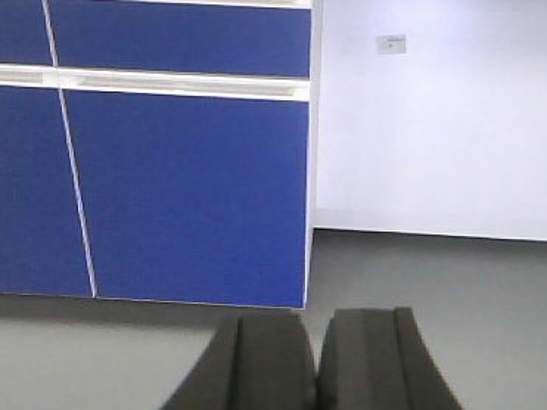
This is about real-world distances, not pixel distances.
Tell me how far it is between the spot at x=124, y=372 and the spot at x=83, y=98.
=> Estimated: 1.5 feet.
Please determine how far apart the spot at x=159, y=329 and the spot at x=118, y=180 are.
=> Estimated: 1.0 feet.
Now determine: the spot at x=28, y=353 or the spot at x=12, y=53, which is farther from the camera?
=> The spot at x=28, y=353 lies farther out.
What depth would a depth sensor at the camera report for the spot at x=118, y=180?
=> About 4.1 feet from the camera.
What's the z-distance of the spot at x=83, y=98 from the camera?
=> It's about 3.8 feet away.
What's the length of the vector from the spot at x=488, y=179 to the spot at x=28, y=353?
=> It's about 3.2 feet.
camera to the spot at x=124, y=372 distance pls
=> Its depth is about 4.2 feet.
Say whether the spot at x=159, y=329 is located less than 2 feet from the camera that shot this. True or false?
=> false
